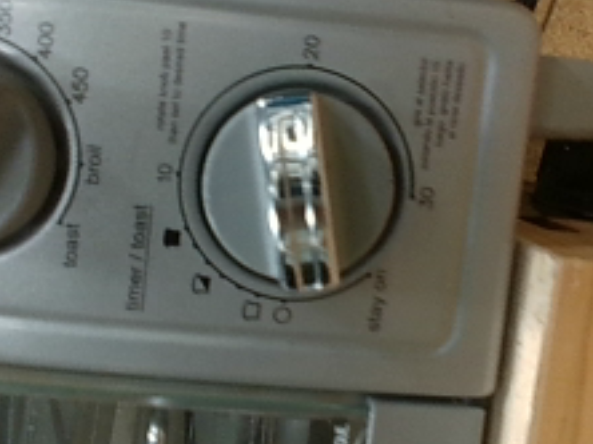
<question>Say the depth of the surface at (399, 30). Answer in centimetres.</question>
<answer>It's about 14.8 cm away.</answer>
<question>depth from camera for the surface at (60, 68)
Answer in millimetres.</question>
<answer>I'd say 147 mm.</answer>
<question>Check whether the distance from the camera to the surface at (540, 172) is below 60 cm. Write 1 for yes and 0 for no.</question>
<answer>1</answer>
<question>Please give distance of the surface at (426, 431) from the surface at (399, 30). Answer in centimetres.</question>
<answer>approx 7.8 cm</answer>
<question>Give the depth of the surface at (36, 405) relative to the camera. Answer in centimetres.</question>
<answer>It's about 16.3 cm away.</answer>
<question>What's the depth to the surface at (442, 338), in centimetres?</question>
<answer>It's 15.7 cm away.</answer>
